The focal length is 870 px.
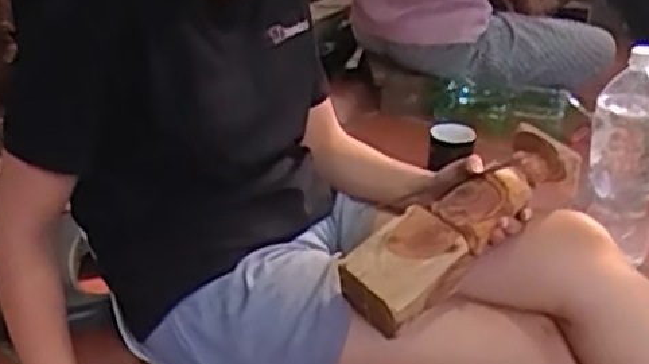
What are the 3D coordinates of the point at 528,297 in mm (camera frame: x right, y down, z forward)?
(215, 121, 916)

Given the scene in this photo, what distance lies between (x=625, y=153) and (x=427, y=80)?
57.4 centimetres

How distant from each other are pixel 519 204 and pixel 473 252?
0.074 metres

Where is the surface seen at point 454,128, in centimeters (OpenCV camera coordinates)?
(21.1, -8.6, 140.9)

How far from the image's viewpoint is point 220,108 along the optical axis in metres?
0.919

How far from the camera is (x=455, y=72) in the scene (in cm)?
171.2

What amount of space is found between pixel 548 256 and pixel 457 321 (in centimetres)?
11.7

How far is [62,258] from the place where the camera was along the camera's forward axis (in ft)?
3.827

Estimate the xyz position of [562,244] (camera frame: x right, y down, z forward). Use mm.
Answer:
(246, 65, 899)

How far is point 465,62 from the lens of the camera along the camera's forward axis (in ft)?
5.550

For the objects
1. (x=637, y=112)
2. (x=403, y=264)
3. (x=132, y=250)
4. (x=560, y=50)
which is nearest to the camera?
(x=403, y=264)

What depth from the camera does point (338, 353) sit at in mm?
907

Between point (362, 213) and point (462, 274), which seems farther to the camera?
point (362, 213)

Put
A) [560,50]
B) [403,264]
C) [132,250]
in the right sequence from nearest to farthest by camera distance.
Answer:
[403,264]
[132,250]
[560,50]

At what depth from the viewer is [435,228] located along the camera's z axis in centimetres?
88.2

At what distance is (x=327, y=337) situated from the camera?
0.907m

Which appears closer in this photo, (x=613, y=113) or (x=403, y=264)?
(x=403, y=264)

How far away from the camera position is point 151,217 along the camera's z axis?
921mm

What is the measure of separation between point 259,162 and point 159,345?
232 mm

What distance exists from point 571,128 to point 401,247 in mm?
859

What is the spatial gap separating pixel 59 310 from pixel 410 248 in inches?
14.77

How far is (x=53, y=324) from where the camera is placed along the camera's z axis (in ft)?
2.967

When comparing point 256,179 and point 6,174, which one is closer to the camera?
point 6,174
